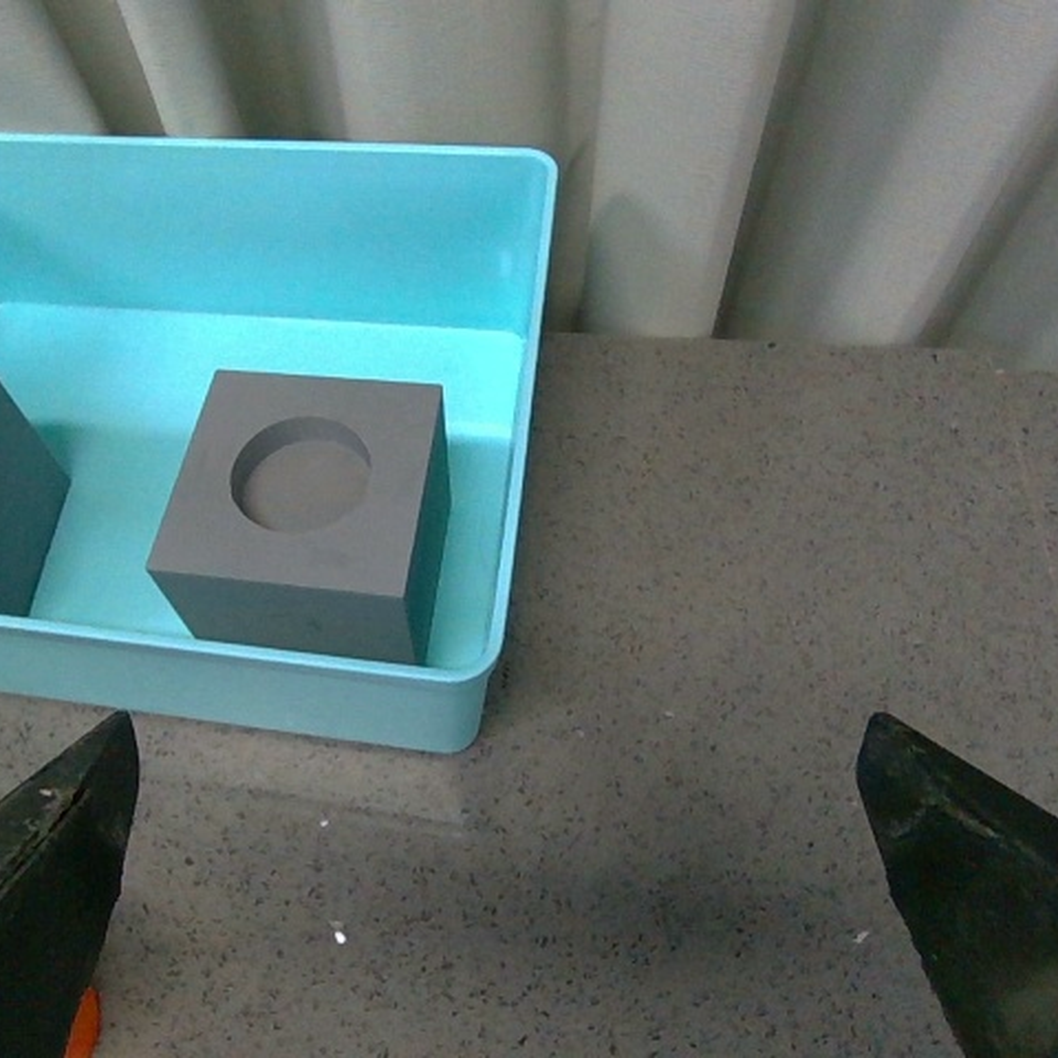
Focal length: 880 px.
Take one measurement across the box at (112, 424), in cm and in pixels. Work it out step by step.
True size ≈ 24.6 cm
Endpoints: (82, 702), (144, 139)
Apparent size = sqrt((144 - 82)^2 + (702 - 139)^2) = 566 px
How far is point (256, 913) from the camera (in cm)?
31.2
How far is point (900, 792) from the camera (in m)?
0.093
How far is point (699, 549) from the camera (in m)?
0.374
